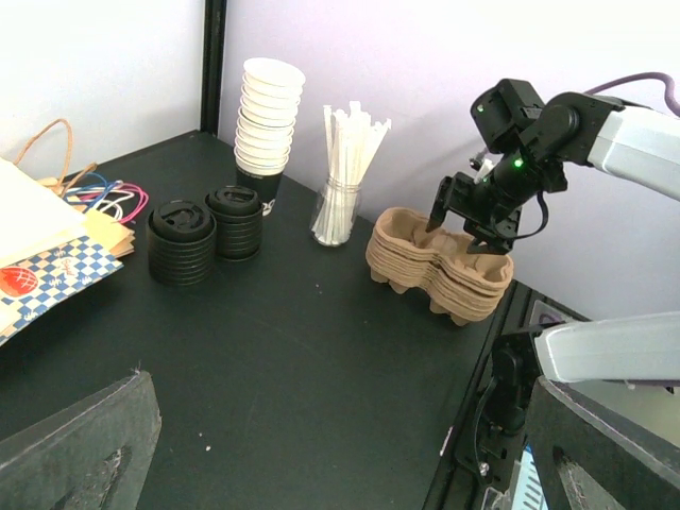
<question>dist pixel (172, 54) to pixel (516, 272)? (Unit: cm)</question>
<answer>77.1 cm</answer>
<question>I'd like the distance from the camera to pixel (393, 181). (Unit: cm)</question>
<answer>81.3 cm</answer>
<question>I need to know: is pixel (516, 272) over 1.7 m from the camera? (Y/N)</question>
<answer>N</answer>
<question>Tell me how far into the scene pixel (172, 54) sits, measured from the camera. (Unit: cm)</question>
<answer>78.2 cm</answer>
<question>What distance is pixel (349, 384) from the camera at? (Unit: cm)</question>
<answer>53.4 cm</answer>
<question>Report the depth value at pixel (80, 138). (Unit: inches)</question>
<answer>27.6 in</answer>
